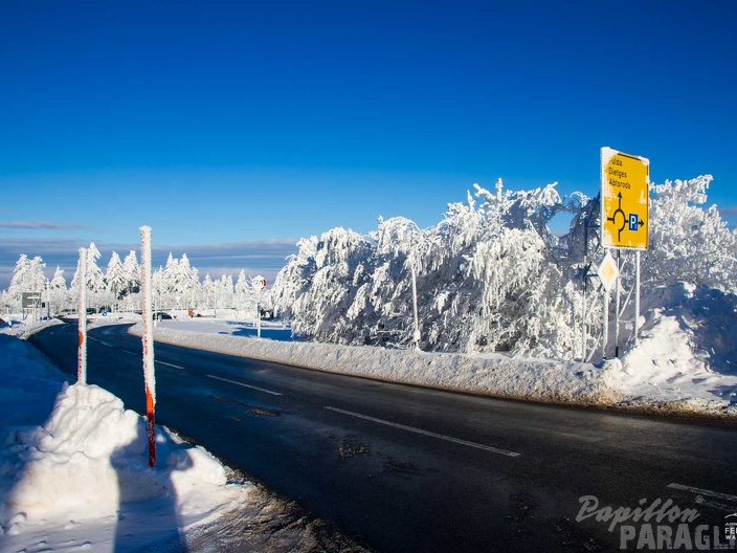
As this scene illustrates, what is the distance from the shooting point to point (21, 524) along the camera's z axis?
4709mm

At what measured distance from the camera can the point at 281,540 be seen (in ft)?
14.7

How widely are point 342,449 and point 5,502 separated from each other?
3840 mm

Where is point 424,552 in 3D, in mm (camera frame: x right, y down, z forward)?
(456, 2239, 4132)

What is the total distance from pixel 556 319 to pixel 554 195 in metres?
4.55

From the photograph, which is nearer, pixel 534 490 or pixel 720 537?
pixel 720 537

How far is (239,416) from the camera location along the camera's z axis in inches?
382

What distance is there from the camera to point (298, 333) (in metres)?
25.9

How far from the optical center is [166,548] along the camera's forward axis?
434cm

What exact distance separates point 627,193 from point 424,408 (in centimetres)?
761

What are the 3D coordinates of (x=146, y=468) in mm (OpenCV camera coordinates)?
(-2378, 2058, 5545)

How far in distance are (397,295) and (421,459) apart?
13747 mm

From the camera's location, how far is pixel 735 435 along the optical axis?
7.05 metres

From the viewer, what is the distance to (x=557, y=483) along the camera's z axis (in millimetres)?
5512

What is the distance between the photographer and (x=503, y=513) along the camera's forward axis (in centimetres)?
481

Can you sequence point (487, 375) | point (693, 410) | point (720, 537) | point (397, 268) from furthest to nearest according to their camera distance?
point (397, 268)
point (487, 375)
point (693, 410)
point (720, 537)

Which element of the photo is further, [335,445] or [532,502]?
[335,445]

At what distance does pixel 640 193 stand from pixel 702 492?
9660mm

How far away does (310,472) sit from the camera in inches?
248

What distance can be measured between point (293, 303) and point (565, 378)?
16464mm

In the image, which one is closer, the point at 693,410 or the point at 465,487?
the point at 465,487

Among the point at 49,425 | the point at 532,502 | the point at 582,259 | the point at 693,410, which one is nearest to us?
the point at 532,502

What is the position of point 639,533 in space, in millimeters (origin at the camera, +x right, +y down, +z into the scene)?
(2316, 2200, 4300)
